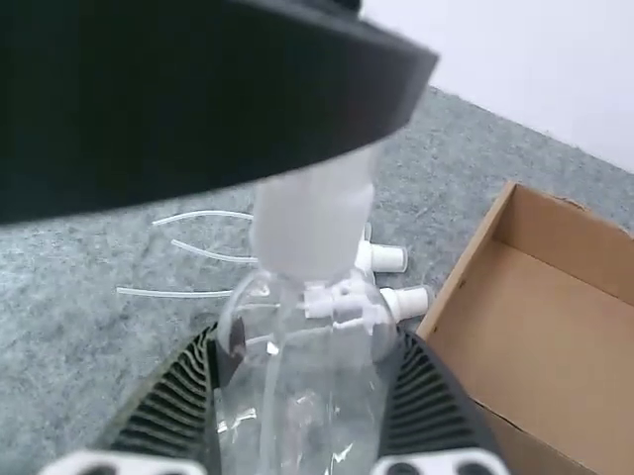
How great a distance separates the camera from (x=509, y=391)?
24.2 centimetres

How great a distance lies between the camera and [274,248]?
0.100m

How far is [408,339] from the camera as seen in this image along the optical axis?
0.116m

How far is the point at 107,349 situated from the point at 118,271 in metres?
0.051

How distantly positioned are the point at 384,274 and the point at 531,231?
0.333ft

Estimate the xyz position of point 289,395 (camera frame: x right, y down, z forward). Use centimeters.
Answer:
(-0.9, 3.8, 10.9)

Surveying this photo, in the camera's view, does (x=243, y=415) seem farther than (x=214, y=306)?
No

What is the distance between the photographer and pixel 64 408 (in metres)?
0.220

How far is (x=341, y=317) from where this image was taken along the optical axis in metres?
0.108

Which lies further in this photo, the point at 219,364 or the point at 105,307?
the point at 105,307

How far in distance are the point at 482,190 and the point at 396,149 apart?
0.248 feet

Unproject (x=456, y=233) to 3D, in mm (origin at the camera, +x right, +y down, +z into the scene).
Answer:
(91, -4, 311)

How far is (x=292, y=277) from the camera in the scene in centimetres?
10.3

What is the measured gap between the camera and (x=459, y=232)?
311 mm

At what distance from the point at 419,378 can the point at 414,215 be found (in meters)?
0.228

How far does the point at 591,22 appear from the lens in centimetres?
36.0

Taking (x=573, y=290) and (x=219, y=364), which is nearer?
(x=219, y=364)
